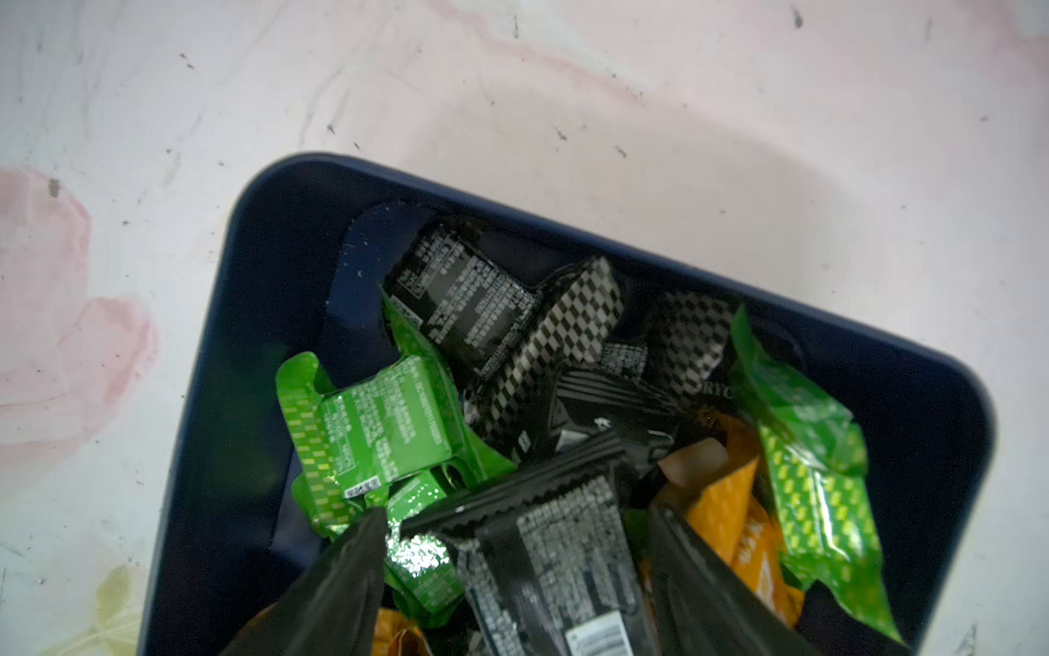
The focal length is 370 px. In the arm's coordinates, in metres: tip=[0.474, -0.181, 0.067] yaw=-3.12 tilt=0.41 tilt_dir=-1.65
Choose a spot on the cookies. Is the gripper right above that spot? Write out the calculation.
Cookies: at (505, 346)
Going straight down, the gripper lands at: (517, 527)
Offset right in the image ~ -0.003 m
Offset up in the image ~ 0.042 m
Image right, in the arm's axes = (cos(yaw), sin(yaw)) = (cos(-3.12), sin(-3.12)) = (-1.000, -0.022)
Image up, in the arm's axes = (-sin(yaw), cos(yaw)) = (0.022, -1.000)
Move = offset right * image right + offset up * image up = -0.003 * (-1.000, -0.022) + 0.042 * (0.022, -1.000) = (0.004, -0.042) m
Target = tip + move = (0.474, -0.181) + (0.004, -0.042) = (0.478, -0.223) m
Distance to move = sqrt(0.004**2 + (-0.042)**2) = 0.042 m
Lined up (within 0.02 m)? 0.042 >= 0.02, so no
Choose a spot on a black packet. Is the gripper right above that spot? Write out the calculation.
Black packet: at (544, 562)
Going straight down, the gripper lands at: (517, 527)
Offset right in the image ~ 0.006 m
Offset up in the image ~ -0.003 m
Image right, in the arm's axes = (cos(yaw), sin(yaw)) = (cos(-3.12), sin(-3.12)) = (-1.000, -0.022)
Image up, in the arm's axes = (-sin(yaw), cos(yaw)) = (0.022, -1.000)
Move = offset right * image right + offset up * image up = 0.006 * (-1.000, -0.022) + (-0.003) * (0.022, -1.000) = (-0.006, 0.003) m
Target = tip + move = (0.474, -0.181) + (-0.006, 0.003) = (0.468, -0.178) m
Distance to move = sqrt((-0.006)**2 + 0.003**2) = 0.007 m
Lined up (within 0.02 m)? 0.007 < 0.02, so yes
